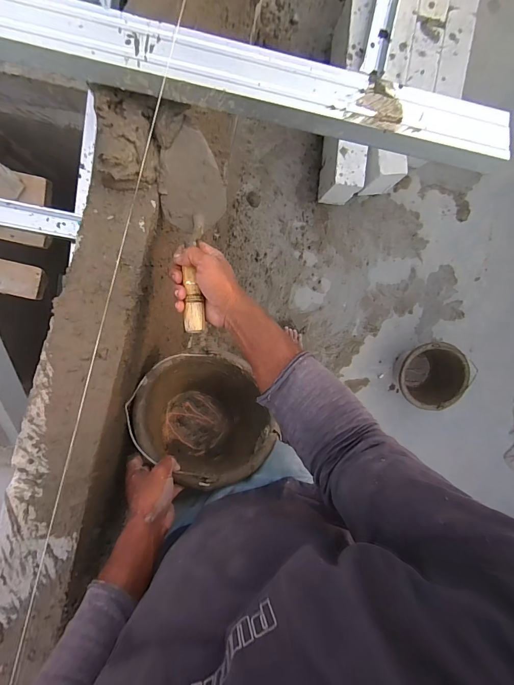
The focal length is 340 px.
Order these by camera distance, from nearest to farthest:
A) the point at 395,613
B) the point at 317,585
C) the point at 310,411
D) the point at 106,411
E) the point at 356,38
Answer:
the point at 395,613 < the point at 317,585 < the point at 310,411 < the point at 106,411 < the point at 356,38

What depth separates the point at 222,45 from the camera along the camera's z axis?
42.5 centimetres

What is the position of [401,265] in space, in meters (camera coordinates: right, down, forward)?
(0.556, -0.298, 1.325)

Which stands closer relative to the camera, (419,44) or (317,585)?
(317,585)

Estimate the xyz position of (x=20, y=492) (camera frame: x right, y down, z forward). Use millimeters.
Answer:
(-301, 191, 437)

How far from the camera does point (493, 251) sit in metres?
1.358

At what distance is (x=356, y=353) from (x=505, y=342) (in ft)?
2.035

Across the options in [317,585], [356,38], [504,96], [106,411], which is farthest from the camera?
[504,96]

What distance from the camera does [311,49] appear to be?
1.238 m

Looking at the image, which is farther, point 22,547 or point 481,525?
point 22,547

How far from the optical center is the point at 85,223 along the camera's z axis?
0.485 meters

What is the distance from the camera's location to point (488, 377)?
1451mm

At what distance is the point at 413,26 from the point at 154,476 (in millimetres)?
1457

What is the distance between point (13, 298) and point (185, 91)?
101.0 cm

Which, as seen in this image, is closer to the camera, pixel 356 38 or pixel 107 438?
pixel 107 438

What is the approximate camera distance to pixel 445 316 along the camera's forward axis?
53.04 inches

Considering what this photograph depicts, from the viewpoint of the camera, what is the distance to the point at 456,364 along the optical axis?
4.005 feet

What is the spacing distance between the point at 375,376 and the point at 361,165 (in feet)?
2.482

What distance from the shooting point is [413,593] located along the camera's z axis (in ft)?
0.627

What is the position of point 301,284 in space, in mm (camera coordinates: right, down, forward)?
(169, -222, 1319)

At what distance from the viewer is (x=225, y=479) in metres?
0.584

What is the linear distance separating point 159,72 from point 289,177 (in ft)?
2.955

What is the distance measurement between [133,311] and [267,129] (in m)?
1.031
